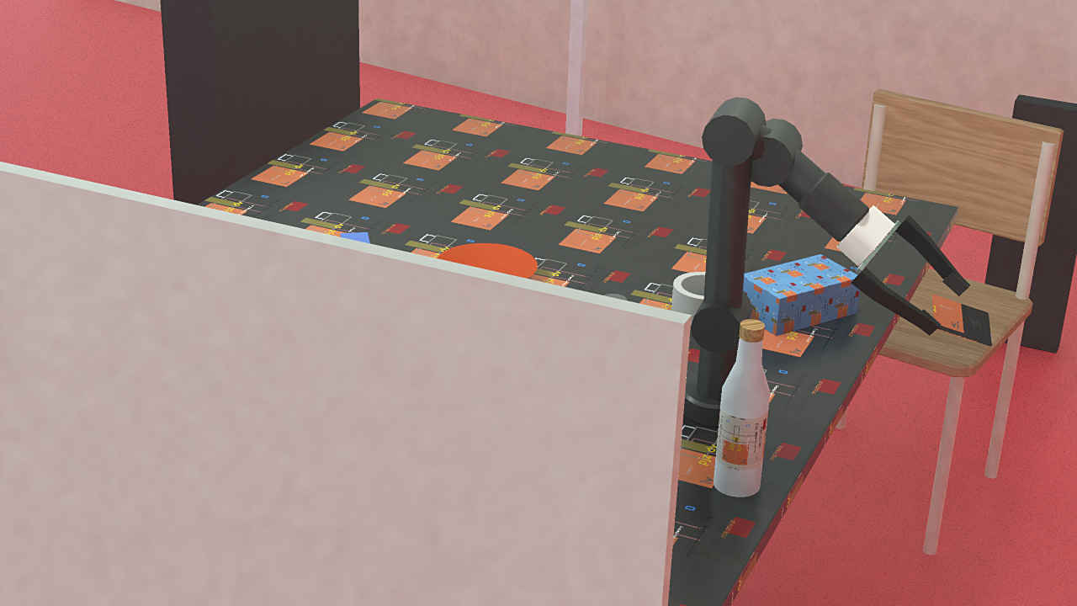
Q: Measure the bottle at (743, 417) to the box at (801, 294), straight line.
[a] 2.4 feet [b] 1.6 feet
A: [b] 1.6 feet
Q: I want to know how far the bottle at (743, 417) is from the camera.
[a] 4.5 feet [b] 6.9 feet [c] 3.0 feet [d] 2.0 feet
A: [b] 6.9 feet
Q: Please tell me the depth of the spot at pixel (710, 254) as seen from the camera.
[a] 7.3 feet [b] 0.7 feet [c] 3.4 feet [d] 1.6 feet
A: [a] 7.3 feet
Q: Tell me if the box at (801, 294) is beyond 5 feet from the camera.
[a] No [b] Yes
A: [b] Yes
